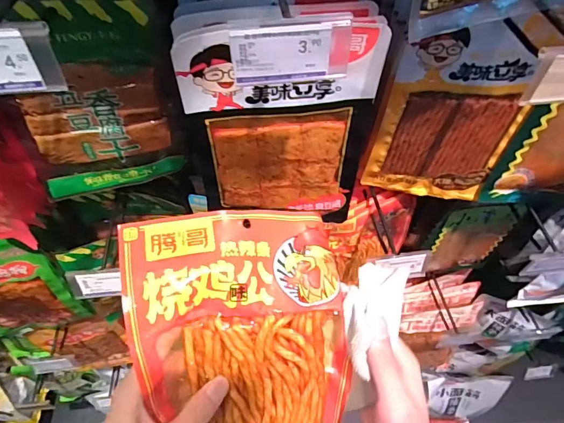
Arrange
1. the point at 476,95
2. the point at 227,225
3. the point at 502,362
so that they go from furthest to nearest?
the point at 502,362 → the point at 476,95 → the point at 227,225

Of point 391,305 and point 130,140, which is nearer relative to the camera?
point 391,305

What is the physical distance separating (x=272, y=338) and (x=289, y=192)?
0.201m

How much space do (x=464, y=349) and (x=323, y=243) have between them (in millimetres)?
937

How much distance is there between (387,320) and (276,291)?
0.315 ft

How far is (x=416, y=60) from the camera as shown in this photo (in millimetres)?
413

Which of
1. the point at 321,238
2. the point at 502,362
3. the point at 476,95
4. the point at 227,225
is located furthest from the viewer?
the point at 502,362

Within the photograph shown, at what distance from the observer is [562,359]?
4.474ft

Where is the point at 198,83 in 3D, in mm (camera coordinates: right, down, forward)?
(-71, -109, 346)

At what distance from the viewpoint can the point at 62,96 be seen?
405 mm

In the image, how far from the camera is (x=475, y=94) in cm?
44.5

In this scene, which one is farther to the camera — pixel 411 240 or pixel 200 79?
pixel 411 240

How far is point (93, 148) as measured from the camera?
0.461 meters

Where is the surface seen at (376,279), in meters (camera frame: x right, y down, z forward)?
(0.082, 0.058, 0.349)

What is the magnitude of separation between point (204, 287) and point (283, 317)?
2.61 inches

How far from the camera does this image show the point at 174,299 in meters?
0.297

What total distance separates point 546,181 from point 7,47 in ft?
1.976

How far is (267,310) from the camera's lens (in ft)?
1.038

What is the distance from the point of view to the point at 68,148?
454mm

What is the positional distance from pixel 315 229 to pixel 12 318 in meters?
0.640

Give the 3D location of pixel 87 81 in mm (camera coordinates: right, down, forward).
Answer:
(-191, -127, 398)

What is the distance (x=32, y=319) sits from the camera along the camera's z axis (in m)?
0.737

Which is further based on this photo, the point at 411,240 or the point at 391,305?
the point at 411,240
